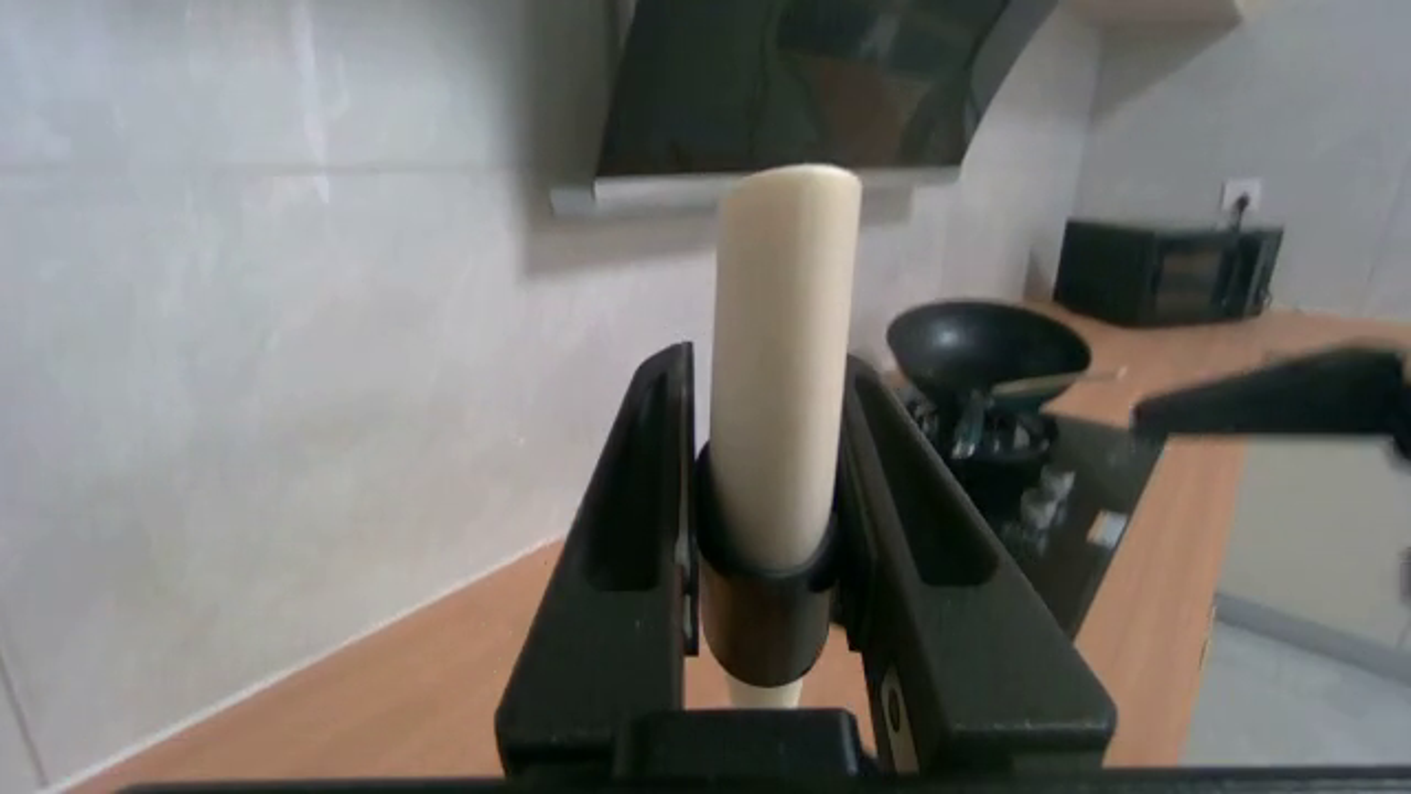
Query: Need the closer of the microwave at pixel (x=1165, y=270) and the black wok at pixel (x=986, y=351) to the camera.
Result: the black wok
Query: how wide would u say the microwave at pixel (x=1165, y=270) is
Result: about 203 mm
